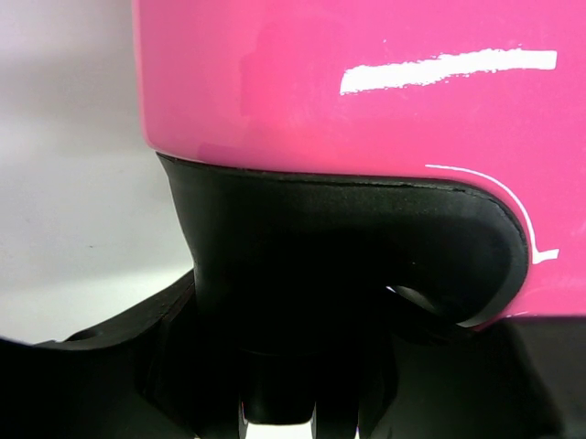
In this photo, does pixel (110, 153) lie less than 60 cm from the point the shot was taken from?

yes

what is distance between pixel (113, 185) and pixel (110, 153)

2.3 cm

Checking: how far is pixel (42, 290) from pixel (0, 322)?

4.1 cm

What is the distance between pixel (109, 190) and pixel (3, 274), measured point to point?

10.2 cm

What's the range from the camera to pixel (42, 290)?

26.8 cm

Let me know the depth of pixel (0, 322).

27.0 cm

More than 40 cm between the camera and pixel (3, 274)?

no

